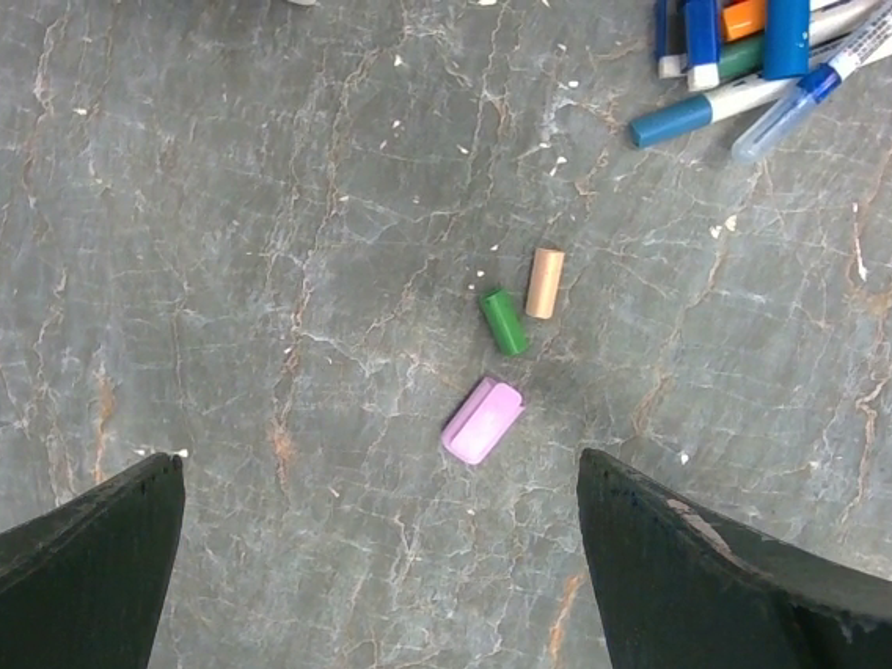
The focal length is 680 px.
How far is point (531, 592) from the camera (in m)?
0.356
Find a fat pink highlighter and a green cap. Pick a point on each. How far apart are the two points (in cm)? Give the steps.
Fat pink highlighter: at (493, 407), depth ≈ 31.5 cm
Green cap: at (498, 305), depth ≈ 30.9 cm
Difference in the image plane ≈ 4.7 cm
Depth difference = 31.5 - 30.9 = 0.6 cm
Distance = √(difference in the image plane² + depth difference²) = √(4.7² + 0.6²) = 4.7 cm
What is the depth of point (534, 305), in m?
0.308
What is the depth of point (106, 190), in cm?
33.4
